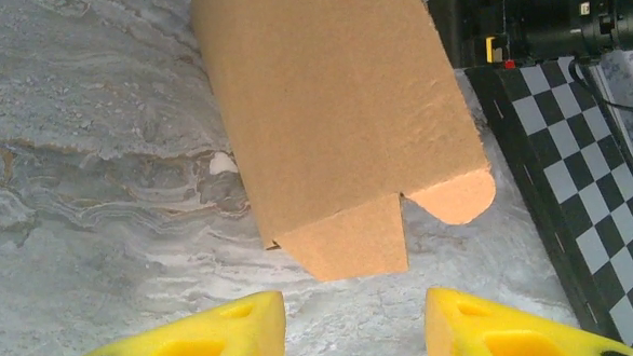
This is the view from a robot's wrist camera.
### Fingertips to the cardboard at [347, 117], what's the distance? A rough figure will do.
Approximately 12 centimetres.

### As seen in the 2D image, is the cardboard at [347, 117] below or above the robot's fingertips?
Above.

